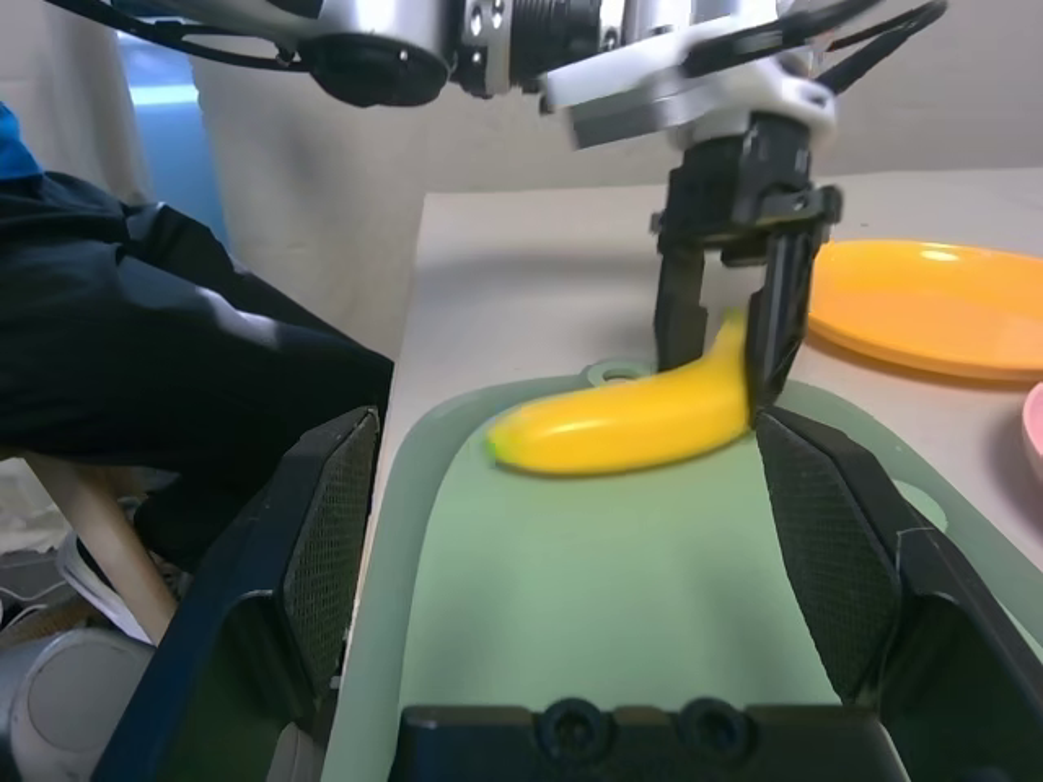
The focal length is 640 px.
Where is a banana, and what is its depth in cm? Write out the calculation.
Location: (678, 414)
Edges: (523, 470), (743, 371)
Size in pixels = sqrt((743 - 523)^2 + (470 - 371)^2) = 241 px
Real size: about 10.2 cm
Depth = focal length * real size / size in pixels = 640 * 10.2 / 241 = 27.1 cm
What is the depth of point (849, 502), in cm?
9.1
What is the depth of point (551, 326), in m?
0.391
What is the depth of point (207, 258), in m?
0.643
